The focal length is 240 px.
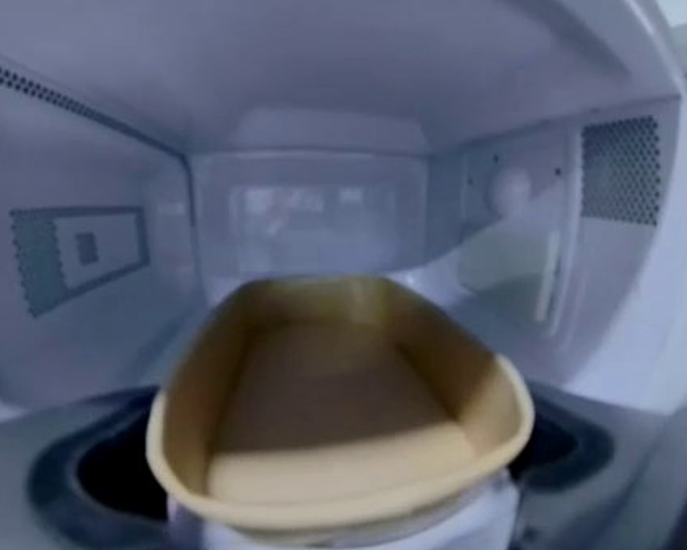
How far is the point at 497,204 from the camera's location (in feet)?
0.590

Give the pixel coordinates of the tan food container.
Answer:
(334, 412)

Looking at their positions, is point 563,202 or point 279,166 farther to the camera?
point 279,166

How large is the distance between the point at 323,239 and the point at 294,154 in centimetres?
10.2

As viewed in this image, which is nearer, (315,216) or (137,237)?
(137,237)

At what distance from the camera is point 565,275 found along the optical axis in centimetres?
12.3

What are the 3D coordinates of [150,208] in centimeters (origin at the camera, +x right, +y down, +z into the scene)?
(-17.3, -5.9, 18.1)

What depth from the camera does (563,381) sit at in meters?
0.119

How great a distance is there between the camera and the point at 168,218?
8.04 inches

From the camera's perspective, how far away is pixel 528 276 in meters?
0.154

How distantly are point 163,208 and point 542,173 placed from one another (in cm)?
31.3

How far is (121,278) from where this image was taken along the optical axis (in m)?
0.149

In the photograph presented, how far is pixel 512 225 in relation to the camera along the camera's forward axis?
0.166m

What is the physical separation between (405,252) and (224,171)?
237 mm

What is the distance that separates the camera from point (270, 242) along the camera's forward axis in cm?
26.8

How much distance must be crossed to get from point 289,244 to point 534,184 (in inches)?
9.48

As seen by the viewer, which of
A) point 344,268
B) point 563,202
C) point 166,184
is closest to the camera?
point 563,202

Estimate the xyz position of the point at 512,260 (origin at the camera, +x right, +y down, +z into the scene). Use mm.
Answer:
(133, -11, 169)
